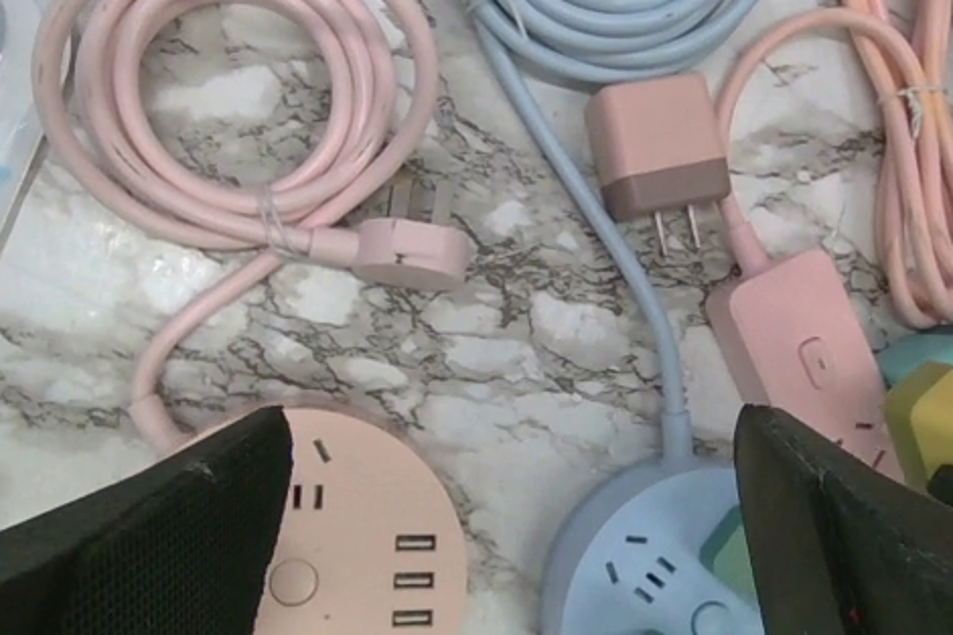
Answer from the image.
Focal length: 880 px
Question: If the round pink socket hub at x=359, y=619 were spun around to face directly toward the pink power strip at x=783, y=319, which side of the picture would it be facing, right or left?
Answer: Right

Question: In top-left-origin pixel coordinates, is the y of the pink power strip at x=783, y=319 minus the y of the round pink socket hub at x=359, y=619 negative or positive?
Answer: Negative

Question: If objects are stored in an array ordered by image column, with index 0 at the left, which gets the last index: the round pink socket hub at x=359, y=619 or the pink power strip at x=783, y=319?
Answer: The pink power strip

